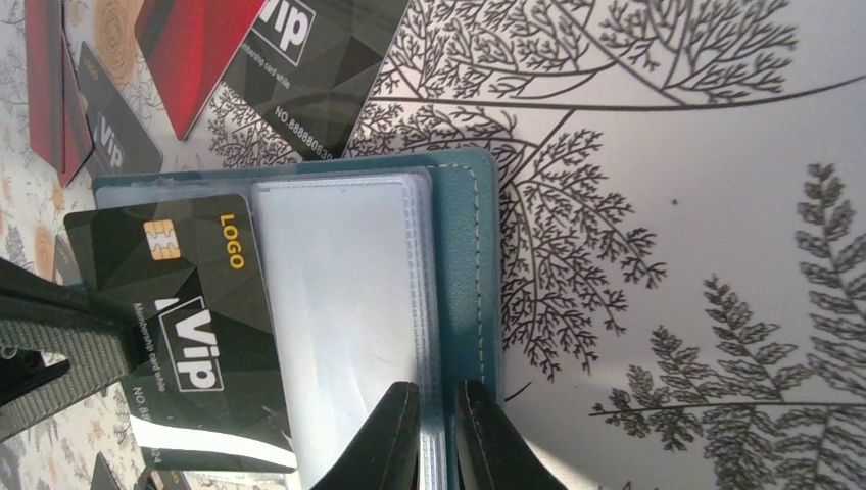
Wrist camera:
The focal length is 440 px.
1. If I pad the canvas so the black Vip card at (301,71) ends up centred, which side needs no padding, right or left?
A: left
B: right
B: right
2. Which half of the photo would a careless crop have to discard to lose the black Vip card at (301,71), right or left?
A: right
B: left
B: left
